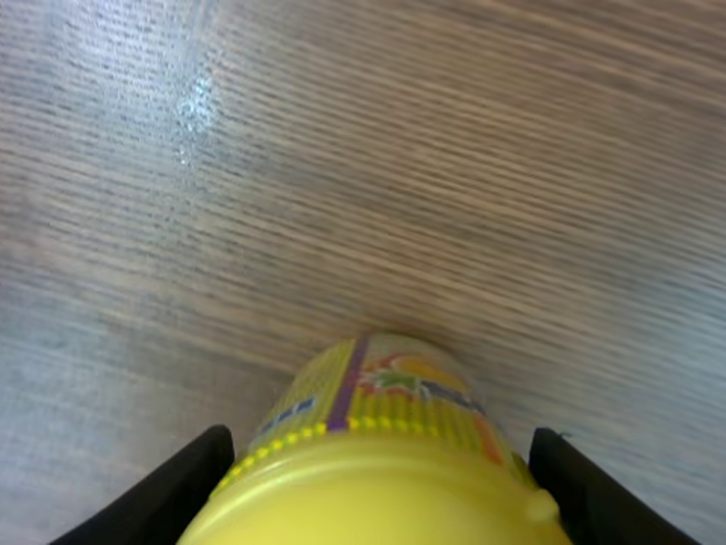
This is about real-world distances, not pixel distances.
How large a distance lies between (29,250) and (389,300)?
0.104m

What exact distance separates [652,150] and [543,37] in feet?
0.135

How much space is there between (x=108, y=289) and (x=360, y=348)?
0.255ft

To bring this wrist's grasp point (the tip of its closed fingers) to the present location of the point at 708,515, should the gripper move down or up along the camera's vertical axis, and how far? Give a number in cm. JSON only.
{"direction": "down", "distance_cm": 4.1}

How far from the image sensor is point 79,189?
0.139m

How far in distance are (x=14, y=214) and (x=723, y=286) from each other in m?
0.200

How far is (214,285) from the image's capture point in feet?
0.465

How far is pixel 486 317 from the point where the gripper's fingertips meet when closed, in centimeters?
5.8

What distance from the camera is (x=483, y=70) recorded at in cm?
12.4

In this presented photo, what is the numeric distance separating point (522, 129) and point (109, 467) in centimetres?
15.9

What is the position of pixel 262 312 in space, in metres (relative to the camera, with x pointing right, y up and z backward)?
(-0.029, -0.012, -0.142)

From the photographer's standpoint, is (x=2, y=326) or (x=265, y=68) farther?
(x=2, y=326)

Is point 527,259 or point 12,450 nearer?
point 527,259

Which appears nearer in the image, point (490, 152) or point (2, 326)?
point (490, 152)

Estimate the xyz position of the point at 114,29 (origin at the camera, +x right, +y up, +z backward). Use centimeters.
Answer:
(-6.4, 6.3, -12.9)

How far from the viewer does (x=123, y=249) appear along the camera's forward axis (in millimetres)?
141

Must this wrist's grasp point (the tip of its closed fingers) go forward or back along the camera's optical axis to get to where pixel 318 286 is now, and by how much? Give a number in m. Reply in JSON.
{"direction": "forward", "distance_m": 0.045}

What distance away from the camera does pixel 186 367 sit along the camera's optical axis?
0.485 feet

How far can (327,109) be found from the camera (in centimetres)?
12.9

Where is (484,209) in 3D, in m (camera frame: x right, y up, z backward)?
(0.033, 0.017, -0.132)

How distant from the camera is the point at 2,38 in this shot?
0.132 m

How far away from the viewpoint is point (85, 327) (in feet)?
0.483

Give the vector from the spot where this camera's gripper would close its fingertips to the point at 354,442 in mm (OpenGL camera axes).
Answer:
(-5, 14, 36)

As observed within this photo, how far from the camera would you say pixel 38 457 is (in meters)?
0.158

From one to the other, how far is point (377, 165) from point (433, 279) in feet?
0.114
